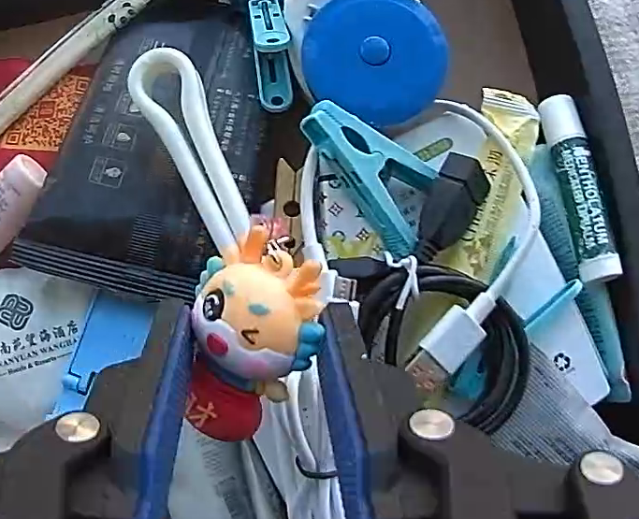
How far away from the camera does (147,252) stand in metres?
0.177

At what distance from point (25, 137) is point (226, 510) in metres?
0.156

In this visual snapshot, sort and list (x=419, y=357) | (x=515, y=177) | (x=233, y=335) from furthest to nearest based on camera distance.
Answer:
(x=515, y=177) > (x=419, y=357) > (x=233, y=335)

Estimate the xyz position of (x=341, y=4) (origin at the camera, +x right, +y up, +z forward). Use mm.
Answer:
(9, 84, 179)

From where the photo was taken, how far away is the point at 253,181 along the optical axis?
0.637 feet

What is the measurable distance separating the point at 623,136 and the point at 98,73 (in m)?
0.198

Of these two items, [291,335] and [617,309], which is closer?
[291,335]

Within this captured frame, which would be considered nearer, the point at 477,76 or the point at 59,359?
the point at 59,359

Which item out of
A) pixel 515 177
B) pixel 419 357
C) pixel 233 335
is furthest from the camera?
pixel 515 177

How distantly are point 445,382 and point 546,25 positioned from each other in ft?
0.481

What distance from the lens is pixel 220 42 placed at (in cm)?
21.6

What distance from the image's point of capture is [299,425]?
161mm

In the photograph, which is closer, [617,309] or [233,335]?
[233,335]

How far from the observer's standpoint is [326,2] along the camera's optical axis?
18.8 cm

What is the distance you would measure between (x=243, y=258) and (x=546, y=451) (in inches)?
4.80

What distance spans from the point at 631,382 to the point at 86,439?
0.180m

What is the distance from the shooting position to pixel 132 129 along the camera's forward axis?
18.8 centimetres

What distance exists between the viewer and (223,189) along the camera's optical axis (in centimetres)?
17.2

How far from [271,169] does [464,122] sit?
0.071 meters

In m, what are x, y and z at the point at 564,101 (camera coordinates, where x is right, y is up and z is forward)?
(0.092, 0.055, 0.195)

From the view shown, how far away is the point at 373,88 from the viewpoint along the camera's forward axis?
0.178 m

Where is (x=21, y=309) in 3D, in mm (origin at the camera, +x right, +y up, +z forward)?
(-100, -20, 179)

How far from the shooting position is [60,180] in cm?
17.8
